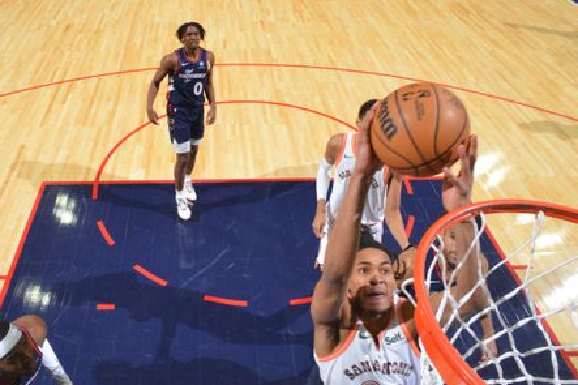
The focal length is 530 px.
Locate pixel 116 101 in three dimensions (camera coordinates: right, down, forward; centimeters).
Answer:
(-244, -129, 720)

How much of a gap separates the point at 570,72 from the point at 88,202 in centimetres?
762

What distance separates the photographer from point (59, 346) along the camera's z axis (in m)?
4.01

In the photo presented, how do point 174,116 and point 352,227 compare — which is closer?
point 352,227

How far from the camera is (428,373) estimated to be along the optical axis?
275 centimetres

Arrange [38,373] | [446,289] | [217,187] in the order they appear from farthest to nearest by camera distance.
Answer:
[217,187] > [38,373] > [446,289]

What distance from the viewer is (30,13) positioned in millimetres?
9498

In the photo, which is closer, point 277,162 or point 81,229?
point 81,229

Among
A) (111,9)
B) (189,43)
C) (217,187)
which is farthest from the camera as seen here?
(111,9)

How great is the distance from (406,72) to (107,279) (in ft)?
19.1

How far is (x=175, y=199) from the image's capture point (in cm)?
553

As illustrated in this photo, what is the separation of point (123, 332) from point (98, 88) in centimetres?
447

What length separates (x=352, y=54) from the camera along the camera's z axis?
29.5 feet

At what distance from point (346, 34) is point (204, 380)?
728 cm

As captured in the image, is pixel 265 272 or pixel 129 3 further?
pixel 129 3

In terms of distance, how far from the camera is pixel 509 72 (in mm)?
8769

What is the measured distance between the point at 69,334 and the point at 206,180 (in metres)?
2.35

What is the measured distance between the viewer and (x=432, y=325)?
193 cm

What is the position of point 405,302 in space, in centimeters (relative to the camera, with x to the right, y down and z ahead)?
(56, 55, 272)

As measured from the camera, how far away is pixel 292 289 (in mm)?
4685

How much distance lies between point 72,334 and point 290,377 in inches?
70.3

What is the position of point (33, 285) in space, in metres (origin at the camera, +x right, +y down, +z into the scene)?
(-2.28, 0.83, 4.45)

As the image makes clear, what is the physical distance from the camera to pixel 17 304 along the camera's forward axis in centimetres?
427
